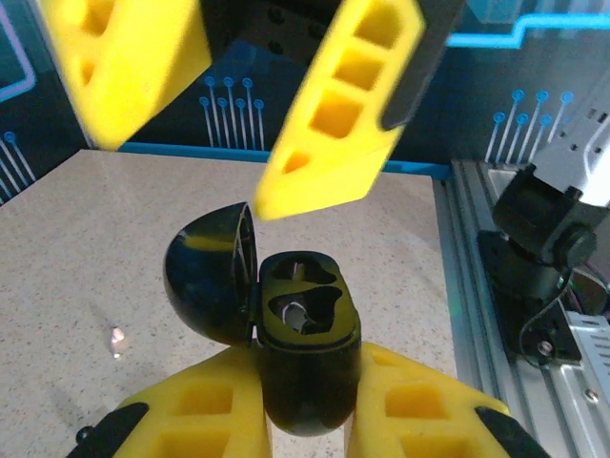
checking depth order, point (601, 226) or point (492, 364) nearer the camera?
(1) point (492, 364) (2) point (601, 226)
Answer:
(1)
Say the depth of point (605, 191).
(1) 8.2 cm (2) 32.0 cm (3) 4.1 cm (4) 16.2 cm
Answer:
(2)
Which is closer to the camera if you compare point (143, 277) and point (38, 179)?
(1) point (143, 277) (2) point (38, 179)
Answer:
(1)
